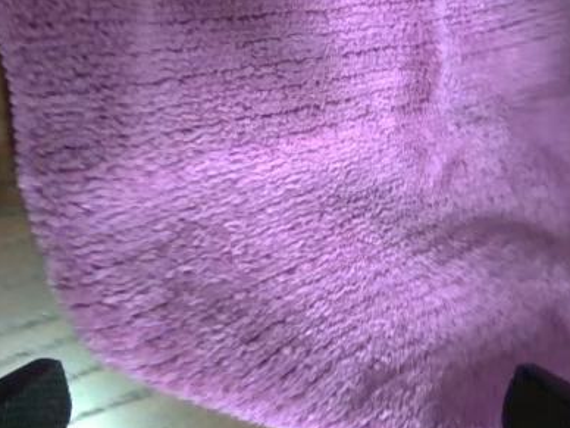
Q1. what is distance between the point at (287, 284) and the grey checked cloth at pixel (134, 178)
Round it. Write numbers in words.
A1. grey checked cloth not found

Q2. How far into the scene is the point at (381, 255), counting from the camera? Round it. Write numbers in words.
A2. seven inches

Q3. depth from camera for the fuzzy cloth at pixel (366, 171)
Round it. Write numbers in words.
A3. seven inches

